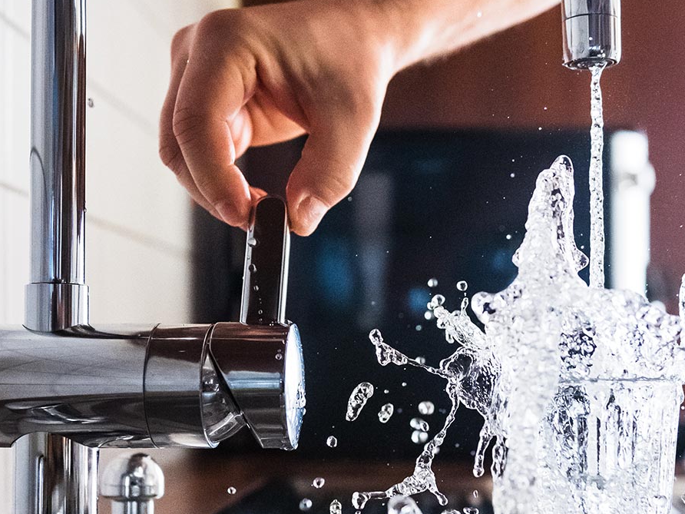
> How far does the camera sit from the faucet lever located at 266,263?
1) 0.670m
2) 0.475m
1
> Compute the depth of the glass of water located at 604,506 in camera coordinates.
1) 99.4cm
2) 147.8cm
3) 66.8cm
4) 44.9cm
3
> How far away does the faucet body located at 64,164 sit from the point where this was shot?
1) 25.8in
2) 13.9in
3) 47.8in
1
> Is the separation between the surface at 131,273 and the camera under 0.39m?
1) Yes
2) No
2
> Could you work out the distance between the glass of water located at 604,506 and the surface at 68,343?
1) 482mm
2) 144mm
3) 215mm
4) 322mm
3
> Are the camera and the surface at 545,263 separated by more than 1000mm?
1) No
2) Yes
1
